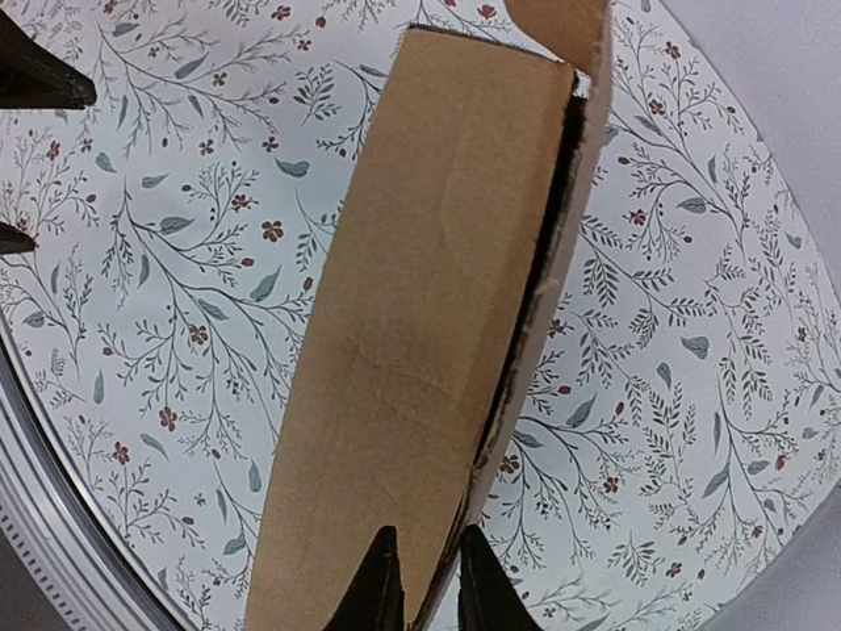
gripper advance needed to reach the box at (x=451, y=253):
2 in
